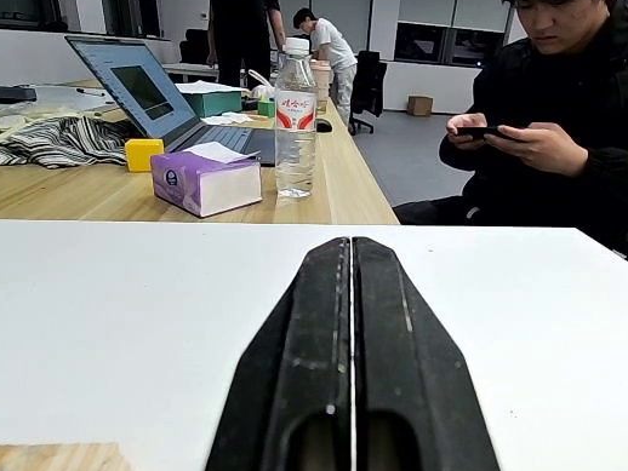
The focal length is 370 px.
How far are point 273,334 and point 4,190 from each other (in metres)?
0.655

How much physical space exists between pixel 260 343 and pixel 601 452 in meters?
0.260

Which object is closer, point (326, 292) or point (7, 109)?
point (326, 292)

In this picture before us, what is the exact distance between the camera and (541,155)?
2.224 ft

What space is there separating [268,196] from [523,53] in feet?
2.323

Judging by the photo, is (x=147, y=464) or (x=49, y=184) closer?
(x=147, y=464)

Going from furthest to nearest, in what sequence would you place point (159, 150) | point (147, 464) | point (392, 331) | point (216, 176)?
point (159, 150), point (216, 176), point (147, 464), point (392, 331)

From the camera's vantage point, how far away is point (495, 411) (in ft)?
0.772

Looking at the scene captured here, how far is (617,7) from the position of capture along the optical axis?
0.697 metres

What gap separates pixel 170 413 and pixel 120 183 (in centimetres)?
47.7

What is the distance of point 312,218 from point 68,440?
0.373 m

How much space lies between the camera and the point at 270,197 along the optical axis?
0.593 metres

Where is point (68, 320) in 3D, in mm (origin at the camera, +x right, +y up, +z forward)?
(-189, -66, 302)

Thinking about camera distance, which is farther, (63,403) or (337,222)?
(337,222)

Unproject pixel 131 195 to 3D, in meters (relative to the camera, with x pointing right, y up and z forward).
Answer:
(-0.265, 0.058, 0.563)

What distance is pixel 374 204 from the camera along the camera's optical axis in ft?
1.989

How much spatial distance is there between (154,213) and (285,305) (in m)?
0.486

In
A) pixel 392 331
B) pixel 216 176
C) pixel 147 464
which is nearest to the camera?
pixel 392 331

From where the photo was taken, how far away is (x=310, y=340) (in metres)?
0.062

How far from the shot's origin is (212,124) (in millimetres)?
1102

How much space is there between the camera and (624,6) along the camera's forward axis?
0.699 metres

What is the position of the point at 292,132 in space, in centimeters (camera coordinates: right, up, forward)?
(-3.1, 15.3, 54.9)

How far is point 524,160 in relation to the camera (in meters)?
0.702
